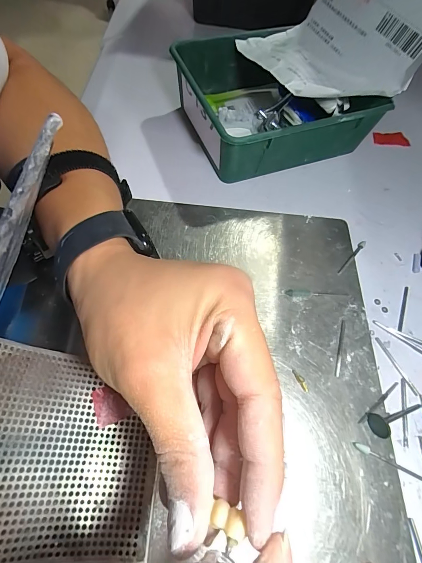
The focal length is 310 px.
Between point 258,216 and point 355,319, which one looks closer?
point 355,319

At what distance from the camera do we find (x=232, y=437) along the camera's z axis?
134 millimetres

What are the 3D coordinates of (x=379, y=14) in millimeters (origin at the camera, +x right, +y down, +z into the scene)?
(143, -228, 253)

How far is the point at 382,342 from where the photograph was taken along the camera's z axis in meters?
0.245

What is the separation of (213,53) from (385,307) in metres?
0.303

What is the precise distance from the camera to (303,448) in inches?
8.18

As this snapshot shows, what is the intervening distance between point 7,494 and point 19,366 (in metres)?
0.060

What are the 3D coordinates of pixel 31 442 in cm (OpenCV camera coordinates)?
(-9.6, 8.5, 16.7)

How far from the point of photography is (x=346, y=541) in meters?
0.192

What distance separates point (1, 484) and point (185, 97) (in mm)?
357

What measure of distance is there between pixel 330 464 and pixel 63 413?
0.167 metres

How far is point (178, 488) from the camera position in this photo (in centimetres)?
11.8

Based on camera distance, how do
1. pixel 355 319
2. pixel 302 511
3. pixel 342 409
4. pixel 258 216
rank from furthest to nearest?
pixel 258 216 > pixel 355 319 > pixel 342 409 > pixel 302 511

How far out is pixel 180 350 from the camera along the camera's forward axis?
129mm

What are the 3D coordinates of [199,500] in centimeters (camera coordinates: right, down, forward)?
(-0.4, 7.7, 11.5)

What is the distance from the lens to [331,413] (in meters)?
0.219

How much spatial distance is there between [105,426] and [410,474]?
19.3 centimetres

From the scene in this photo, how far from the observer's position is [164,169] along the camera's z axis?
0.993 feet

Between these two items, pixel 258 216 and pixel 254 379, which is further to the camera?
pixel 258 216

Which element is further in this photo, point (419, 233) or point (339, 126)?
point (419, 233)

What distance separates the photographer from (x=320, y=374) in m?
0.230

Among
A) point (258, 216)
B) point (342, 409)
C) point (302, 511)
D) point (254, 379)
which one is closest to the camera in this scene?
point (254, 379)

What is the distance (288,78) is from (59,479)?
0.330m
